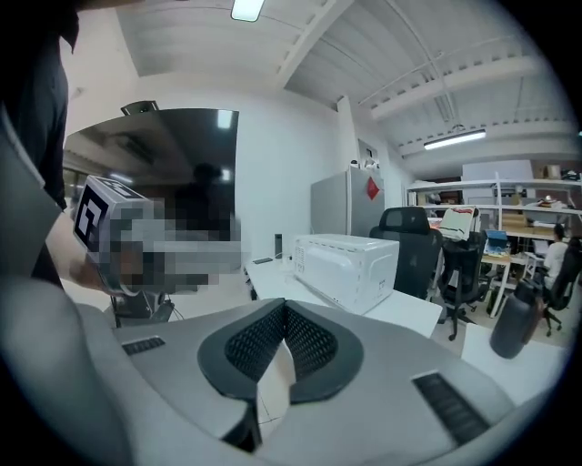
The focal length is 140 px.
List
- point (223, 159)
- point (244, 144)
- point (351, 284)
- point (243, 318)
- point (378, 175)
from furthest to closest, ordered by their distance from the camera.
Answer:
point (378, 175), point (244, 144), point (223, 159), point (351, 284), point (243, 318)

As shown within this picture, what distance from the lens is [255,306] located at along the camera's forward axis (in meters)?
0.094

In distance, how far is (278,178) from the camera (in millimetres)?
1266

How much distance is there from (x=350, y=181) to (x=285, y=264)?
2.628 feet

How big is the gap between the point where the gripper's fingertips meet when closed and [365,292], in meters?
0.433

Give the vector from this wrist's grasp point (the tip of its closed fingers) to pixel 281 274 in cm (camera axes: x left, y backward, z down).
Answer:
(4.2, -76.6, 22.9)

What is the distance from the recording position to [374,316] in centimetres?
41.5

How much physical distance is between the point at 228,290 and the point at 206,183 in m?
0.902

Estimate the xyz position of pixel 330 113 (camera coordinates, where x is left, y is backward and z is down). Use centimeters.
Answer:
(-57.1, -150.3, -161.9)

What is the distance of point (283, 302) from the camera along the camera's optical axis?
10.1 cm

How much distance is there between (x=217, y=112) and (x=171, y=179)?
429 millimetres

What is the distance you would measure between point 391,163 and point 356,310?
3098 millimetres

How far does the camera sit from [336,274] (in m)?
0.476

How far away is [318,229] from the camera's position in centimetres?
132.7

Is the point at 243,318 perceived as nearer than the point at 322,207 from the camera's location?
Yes

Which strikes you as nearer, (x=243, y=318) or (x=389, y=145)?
(x=243, y=318)

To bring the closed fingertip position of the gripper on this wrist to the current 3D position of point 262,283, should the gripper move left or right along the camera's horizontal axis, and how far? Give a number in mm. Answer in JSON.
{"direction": "left", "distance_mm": 143}

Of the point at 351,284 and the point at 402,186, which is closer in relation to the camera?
the point at 351,284

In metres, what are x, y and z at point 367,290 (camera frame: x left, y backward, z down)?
(-0.273, -0.417, 0.207)

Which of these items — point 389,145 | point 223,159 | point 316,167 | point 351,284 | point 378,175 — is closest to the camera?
point 351,284

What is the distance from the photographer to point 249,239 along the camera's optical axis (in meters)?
1.181

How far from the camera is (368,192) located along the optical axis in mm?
1018

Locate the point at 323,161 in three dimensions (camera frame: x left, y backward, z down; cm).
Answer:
(-39.9, -147.3, -80.9)

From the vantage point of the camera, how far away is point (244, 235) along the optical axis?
3.803 feet

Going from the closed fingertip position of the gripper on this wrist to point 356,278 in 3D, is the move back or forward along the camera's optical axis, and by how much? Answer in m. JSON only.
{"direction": "forward", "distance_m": 0.305}

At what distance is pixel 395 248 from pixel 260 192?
1.085m

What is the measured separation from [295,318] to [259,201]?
46.94 inches
